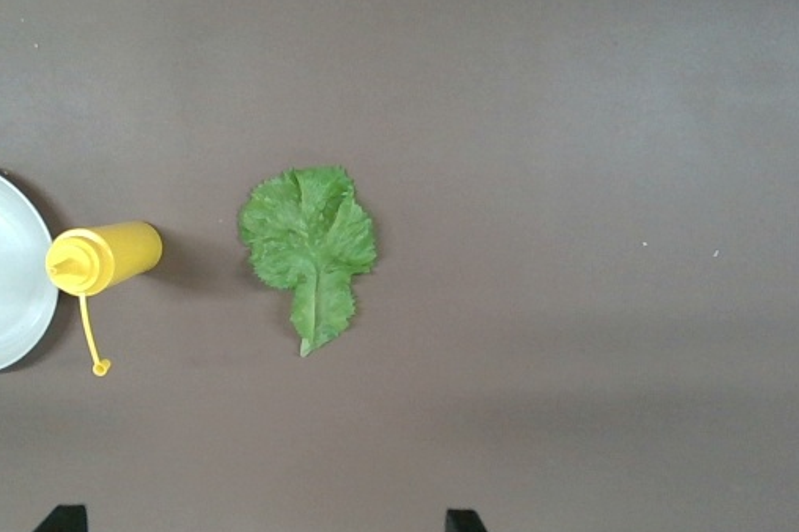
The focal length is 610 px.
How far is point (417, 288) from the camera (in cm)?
55.9
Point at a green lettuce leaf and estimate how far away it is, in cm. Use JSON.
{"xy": [305, 232], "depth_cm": 53.9}
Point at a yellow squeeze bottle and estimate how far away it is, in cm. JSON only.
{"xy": [90, 260], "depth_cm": 41.5}
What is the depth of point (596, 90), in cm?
52.1
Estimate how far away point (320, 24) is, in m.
0.520
